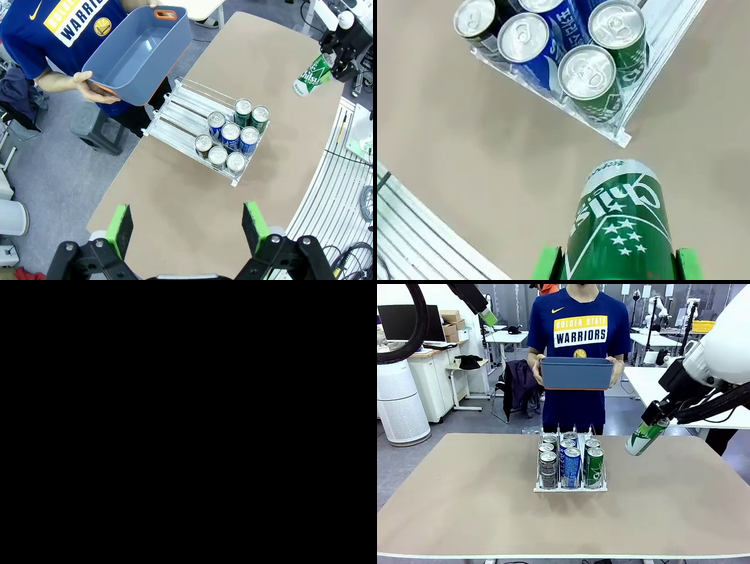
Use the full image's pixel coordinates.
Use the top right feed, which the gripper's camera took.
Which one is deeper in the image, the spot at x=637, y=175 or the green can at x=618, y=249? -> the spot at x=637, y=175
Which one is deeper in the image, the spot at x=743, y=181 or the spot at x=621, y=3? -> the spot at x=743, y=181
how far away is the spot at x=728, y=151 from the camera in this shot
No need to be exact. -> 40 cm
